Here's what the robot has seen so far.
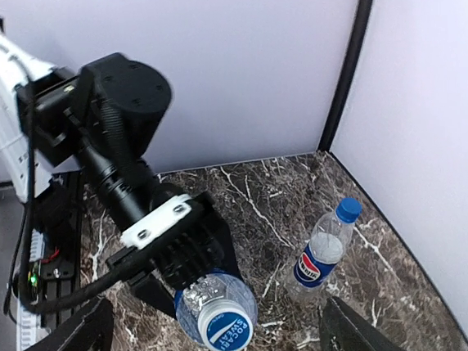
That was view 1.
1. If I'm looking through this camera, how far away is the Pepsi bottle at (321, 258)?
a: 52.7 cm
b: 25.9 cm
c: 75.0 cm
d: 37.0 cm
d
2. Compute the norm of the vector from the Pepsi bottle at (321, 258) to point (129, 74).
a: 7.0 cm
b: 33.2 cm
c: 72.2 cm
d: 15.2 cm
b
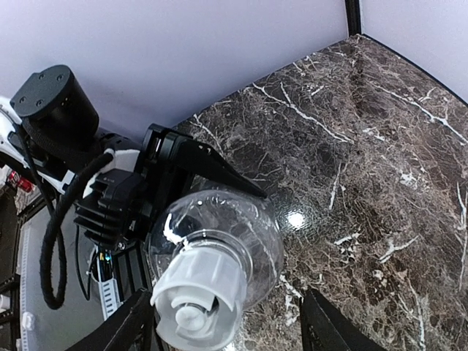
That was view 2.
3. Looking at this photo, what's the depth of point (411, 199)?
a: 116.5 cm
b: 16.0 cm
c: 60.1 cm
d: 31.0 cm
d
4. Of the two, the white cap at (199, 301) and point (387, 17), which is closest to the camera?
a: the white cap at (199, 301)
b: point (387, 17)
a
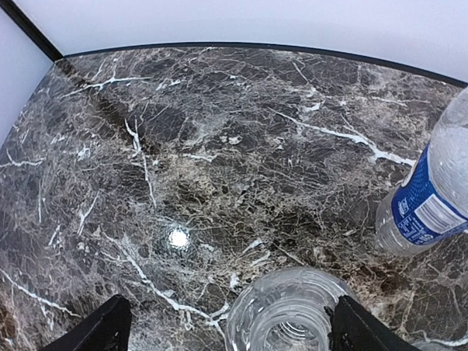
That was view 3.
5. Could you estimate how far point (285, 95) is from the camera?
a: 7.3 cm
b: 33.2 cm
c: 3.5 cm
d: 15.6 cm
b
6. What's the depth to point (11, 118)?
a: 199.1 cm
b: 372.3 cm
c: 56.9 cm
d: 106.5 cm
c
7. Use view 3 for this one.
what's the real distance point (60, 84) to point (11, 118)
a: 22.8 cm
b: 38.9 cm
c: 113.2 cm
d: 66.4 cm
a
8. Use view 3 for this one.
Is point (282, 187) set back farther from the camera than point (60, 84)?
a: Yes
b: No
b
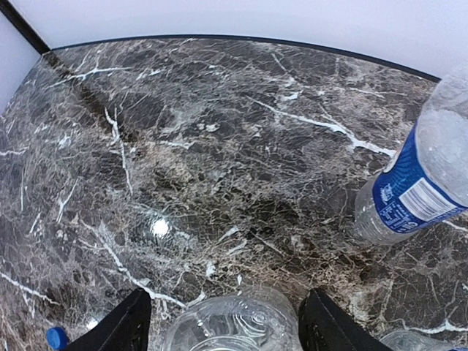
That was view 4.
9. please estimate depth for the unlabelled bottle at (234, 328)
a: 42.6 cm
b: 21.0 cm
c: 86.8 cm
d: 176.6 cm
b
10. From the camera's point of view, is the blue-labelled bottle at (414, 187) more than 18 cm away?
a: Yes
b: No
b
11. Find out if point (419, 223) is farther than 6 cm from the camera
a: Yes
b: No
a
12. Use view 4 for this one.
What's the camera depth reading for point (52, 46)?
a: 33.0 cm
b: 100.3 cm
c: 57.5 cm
c
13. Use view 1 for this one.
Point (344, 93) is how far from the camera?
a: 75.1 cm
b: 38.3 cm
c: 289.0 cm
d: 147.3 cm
a
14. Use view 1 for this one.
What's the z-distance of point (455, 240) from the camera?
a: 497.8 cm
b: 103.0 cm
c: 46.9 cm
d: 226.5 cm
c
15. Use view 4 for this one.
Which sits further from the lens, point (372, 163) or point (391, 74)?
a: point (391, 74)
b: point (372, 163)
a
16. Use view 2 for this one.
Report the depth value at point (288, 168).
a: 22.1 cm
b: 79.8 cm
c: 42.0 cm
c
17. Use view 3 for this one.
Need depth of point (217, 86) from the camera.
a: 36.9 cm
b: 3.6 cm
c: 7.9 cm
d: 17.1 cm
a
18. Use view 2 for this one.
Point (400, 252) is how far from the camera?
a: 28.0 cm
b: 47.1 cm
a
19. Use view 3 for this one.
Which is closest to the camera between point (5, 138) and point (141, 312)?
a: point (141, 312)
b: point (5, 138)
a
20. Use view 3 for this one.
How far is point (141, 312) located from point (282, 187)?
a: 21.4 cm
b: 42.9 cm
a
